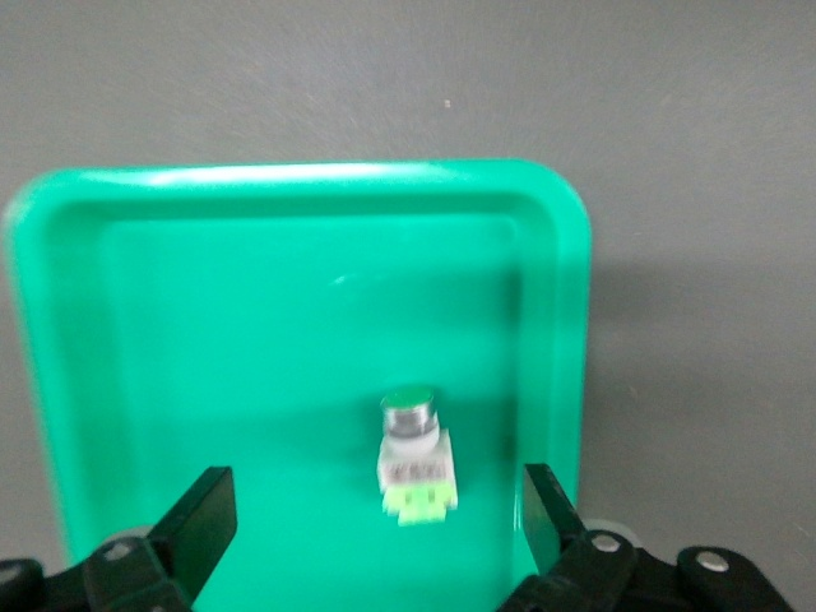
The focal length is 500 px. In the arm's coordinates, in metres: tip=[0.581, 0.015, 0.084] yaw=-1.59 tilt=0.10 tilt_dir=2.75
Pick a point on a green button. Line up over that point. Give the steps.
Green button: at (415, 454)
Where the gripper would land: (396, 409)
Offset right in the picture ~ 0.008 m
Offset up in the picture ~ -0.022 m
Picture right, in the arm's axes = (cos(yaw), sin(yaw)) = (cos(-1.59), sin(-1.59)) = (-0.019, -1.000)
Picture up, in the arm's axes = (-sin(yaw), cos(yaw)) = (1.000, -0.019)
Move = offset right * picture right + offset up * picture up = 0.008 * (-0.019, -1.000) + (-0.022) * (1.000, -0.019) = (-0.022, -0.008) m
Goal = tip + move = (0.581, 0.015) + (-0.022, -0.008) = (0.559, 0.007) m
Distance to move = sqrt((-0.022)**2 + (-0.008)**2) = 0.023 m
Lined up already (within 0.02 m)? 0.023 >= 0.02, so no
